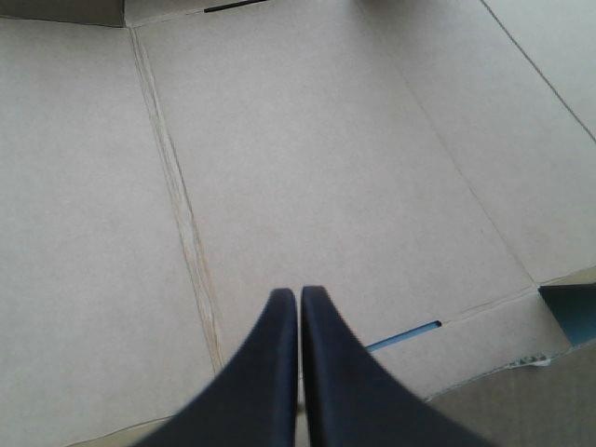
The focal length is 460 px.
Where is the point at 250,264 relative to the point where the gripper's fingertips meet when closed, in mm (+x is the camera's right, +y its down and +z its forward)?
(-26, 5, 141)

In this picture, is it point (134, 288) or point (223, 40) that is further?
point (223, 40)

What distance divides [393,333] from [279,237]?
0.268 ft

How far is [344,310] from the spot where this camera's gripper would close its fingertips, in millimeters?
135

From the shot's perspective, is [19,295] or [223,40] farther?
[223,40]

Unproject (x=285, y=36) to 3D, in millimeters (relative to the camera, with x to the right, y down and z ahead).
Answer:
(-7, -125, 351)

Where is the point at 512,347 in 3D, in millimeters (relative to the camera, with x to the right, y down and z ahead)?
(114, 77, 243)

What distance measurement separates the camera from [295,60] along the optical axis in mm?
339

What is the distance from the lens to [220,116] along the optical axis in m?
0.312

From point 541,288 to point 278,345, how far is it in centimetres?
22.3

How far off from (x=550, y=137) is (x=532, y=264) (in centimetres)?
9.7

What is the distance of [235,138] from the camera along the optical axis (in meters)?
0.303

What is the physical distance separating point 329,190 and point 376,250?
0.156 feet

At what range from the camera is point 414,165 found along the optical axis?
0.297m

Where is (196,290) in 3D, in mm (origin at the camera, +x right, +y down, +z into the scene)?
(-54, 49, 253)

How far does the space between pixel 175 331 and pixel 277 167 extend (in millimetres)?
115

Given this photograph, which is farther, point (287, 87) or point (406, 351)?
point (287, 87)

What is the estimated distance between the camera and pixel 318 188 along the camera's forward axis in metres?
0.286

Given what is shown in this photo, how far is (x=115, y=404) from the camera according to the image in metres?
0.225

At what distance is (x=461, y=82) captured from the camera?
1.091 ft

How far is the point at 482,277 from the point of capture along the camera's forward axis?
261 millimetres

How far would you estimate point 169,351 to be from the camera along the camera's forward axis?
0.238m

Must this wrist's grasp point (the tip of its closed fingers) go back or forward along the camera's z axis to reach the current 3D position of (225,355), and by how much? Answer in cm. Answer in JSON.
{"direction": "forward", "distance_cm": 11.7}

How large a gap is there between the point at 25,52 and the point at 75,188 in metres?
0.128

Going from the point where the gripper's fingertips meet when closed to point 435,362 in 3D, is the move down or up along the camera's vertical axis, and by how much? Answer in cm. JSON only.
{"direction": "down", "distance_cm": 5.2}
